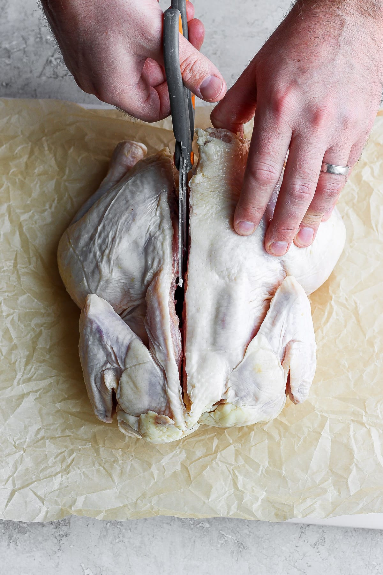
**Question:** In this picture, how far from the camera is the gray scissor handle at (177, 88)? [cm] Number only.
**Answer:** 53.1

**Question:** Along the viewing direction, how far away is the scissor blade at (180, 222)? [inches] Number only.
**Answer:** 23.2

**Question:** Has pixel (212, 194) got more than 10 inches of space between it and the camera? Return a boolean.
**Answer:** True

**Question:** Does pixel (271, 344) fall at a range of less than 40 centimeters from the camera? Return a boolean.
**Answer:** False

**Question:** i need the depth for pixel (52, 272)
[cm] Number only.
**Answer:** 67.7

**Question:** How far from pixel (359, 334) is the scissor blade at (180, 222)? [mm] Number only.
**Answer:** 189

